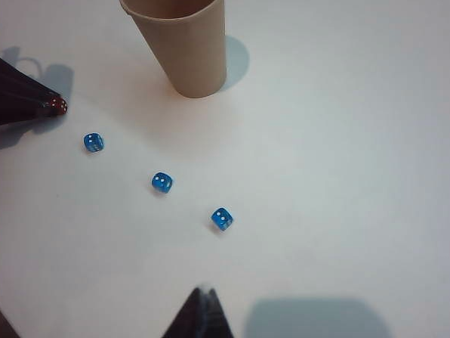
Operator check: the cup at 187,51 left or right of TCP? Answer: left
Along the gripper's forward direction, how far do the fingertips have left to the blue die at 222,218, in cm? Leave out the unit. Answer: 12.0
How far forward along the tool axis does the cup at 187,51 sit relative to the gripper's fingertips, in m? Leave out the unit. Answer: 0.194
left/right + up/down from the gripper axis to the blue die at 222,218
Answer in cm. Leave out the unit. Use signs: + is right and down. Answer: (-0.3, 8.2)
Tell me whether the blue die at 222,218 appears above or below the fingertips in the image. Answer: above
